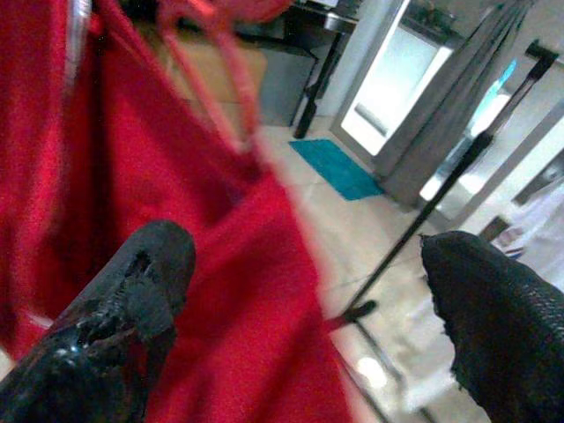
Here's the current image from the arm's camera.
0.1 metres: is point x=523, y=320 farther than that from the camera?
No

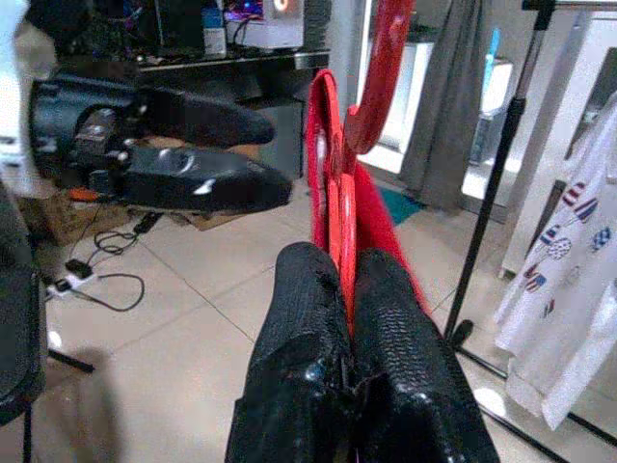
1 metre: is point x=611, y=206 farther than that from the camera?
No

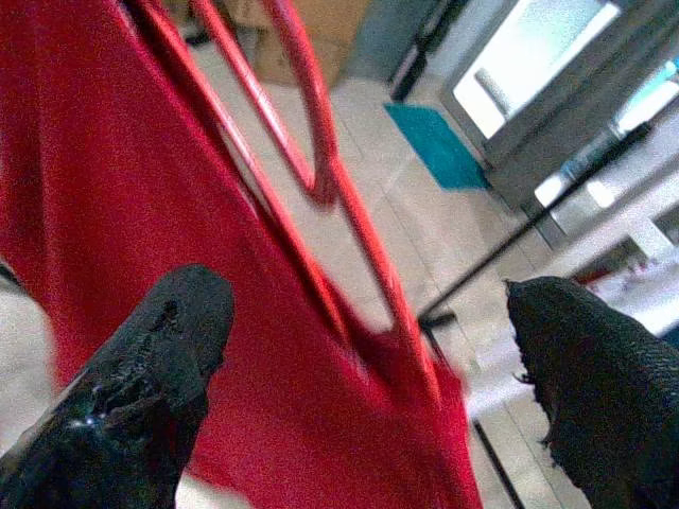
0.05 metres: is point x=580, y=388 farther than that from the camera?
Yes

